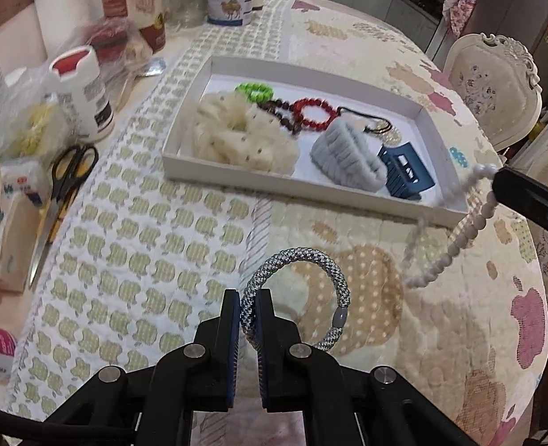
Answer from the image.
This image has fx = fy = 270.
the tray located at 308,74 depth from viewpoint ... 0.35 m
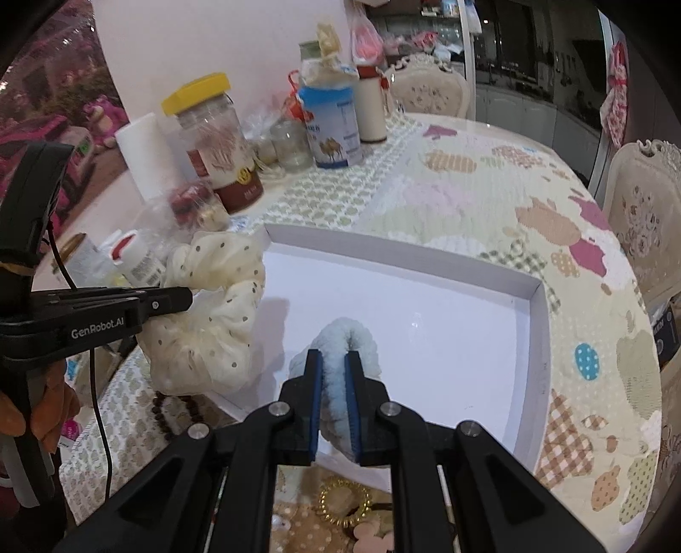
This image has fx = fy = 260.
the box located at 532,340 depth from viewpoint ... 0.18 m
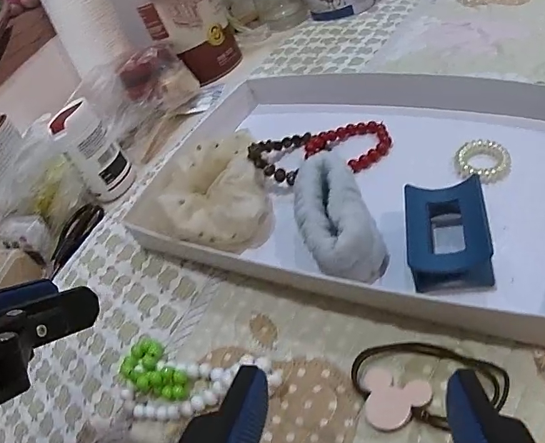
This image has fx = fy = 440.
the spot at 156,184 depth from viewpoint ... 0.38 m
